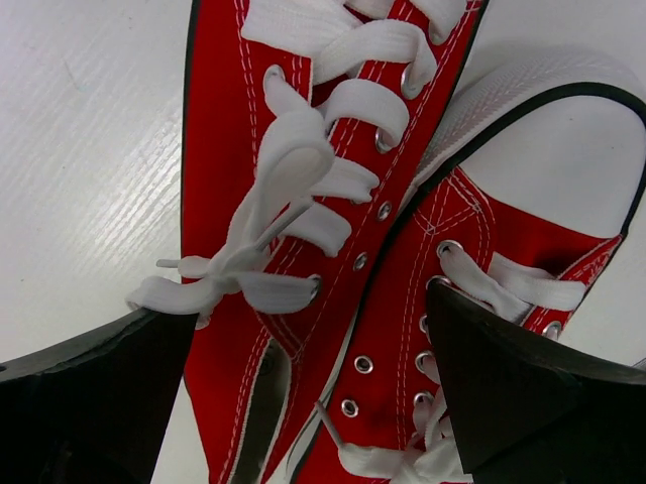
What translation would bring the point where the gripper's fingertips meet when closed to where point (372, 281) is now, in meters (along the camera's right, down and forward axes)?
(0.023, -0.005, -0.001)

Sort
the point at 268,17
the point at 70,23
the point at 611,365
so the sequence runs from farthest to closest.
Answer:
the point at 70,23 > the point at 268,17 > the point at 611,365

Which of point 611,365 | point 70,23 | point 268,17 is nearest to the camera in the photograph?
point 611,365

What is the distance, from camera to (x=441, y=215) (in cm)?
13.9

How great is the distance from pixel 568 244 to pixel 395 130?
75 millimetres

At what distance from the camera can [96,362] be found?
0.279ft

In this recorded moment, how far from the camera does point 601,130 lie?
15.0cm

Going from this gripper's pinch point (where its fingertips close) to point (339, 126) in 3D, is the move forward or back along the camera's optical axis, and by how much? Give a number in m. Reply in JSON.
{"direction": "back", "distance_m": 0.030}

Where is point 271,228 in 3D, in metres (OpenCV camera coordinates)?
(-0.015, -0.004, 0.108)

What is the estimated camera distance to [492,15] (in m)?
0.139

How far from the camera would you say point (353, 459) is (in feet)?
0.497

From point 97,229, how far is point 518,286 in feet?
0.552

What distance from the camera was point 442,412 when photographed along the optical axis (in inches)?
5.48

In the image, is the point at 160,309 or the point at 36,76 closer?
the point at 160,309

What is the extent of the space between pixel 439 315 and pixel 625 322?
0.126m

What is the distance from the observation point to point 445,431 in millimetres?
139

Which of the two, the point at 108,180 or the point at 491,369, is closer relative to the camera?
the point at 491,369

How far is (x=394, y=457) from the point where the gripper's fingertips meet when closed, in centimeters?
6.9

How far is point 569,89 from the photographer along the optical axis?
0.144 m

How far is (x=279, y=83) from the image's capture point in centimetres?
11.7

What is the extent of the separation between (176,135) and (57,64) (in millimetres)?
47

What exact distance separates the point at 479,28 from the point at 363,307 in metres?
0.109

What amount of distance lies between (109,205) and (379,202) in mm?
112

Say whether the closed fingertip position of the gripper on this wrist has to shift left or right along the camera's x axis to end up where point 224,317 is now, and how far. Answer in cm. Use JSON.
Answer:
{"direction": "left", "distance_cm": 2.9}

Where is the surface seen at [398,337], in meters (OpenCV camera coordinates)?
(0.027, 0.034, 0.147)

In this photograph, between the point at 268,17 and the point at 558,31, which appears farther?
the point at 558,31

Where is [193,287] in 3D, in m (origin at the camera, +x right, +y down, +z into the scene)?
(-0.038, 0.013, 0.117)
